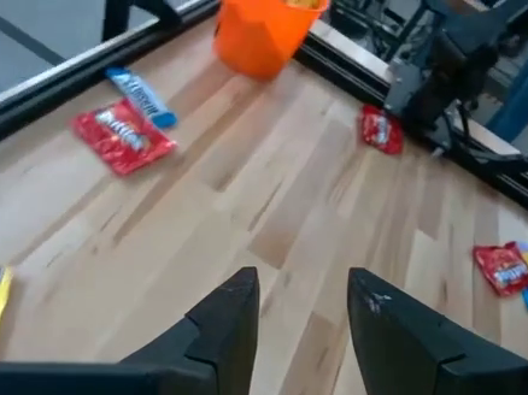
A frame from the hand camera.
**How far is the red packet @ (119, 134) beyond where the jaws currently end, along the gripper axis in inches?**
11.7

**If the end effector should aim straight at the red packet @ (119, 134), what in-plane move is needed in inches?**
left 6.4 / up 0.1

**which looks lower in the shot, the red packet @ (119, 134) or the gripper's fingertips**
the gripper's fingertips

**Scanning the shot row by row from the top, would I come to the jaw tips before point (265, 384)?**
yes

